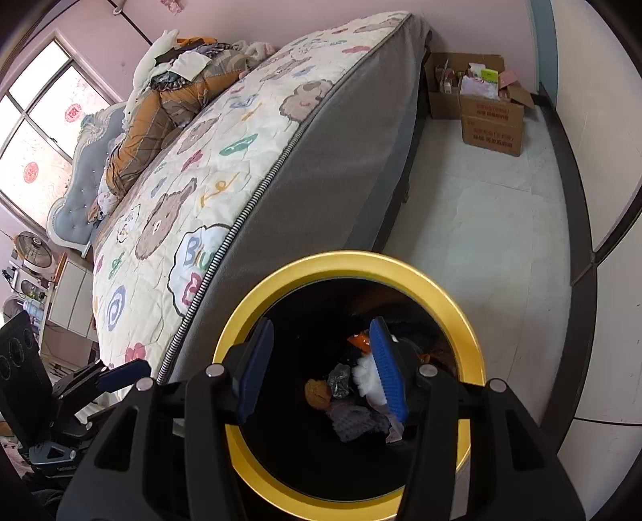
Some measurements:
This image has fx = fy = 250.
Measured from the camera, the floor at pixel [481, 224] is 72 cm away.
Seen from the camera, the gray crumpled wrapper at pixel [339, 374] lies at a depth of 35 cm.
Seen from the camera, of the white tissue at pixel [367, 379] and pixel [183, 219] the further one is pixel [183, 219].
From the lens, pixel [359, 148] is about 49 cm away.
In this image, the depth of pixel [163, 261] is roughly 35 cm.
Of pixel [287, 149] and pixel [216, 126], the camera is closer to pixel [287, 149].
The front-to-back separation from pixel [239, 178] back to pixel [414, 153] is 60 cm.
